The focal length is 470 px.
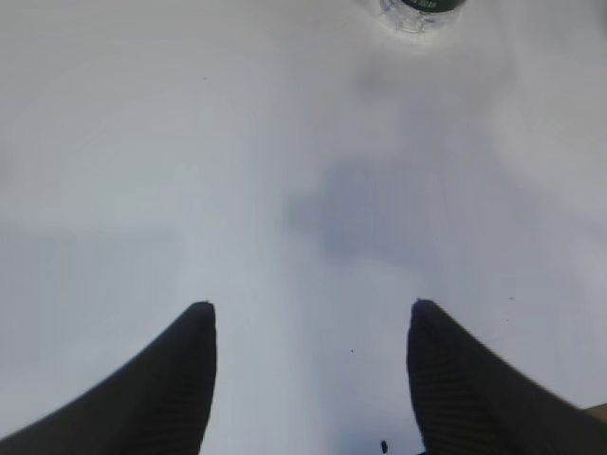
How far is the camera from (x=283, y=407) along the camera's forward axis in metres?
0.271

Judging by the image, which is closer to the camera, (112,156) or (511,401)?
(511,401)

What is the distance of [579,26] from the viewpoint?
1.109ft

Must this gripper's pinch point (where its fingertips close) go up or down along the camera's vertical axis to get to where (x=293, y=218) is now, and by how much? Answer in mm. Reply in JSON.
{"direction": "up", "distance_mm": 28}

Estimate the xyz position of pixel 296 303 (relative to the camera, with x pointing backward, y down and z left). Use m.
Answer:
(-0.283, 0.056, 0.004)

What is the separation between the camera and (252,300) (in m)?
0.281

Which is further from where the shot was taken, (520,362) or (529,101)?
(529,101)

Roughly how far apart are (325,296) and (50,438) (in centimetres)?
22.7

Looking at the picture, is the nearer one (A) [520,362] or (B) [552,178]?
(A) [520,362]

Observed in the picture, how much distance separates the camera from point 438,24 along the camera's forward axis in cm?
31.2

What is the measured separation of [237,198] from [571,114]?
0.235m

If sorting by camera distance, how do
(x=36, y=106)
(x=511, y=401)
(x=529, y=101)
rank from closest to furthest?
(x=511, y=401), (x=36, y=106), (x=529, y=101)

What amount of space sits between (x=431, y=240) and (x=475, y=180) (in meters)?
0.051

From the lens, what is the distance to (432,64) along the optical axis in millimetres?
322

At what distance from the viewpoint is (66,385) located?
0.864 feet

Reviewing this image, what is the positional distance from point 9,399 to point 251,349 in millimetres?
135

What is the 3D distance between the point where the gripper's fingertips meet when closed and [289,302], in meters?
0.164

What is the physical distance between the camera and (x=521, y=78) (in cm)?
32.6

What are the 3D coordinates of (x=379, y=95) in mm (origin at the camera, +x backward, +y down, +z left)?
(-314, -79, -51)

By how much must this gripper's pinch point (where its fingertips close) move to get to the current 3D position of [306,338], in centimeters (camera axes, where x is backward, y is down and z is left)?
(-15.9, 4.4, 0.0)

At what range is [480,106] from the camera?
1.047 feet

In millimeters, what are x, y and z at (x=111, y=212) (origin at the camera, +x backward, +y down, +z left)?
(-284, 0, 116)

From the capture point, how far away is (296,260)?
0.946 ft

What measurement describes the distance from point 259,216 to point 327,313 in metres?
0.073

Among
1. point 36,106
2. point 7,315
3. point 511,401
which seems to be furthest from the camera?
point 36,106

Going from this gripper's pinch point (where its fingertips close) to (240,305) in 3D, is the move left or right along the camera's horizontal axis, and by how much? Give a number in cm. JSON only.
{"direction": "left", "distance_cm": 4.0}
